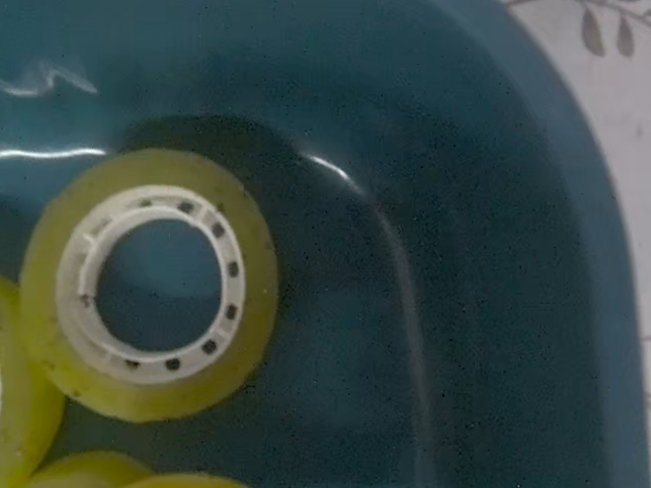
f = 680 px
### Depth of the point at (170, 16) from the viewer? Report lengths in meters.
0.105 m

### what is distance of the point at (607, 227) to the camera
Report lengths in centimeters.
8.4 cm

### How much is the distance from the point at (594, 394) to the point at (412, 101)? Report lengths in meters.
0.052 m

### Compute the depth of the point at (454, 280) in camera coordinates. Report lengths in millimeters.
135 mm

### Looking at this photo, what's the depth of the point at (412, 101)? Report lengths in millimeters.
114 mm

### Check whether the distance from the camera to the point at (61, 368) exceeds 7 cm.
yes

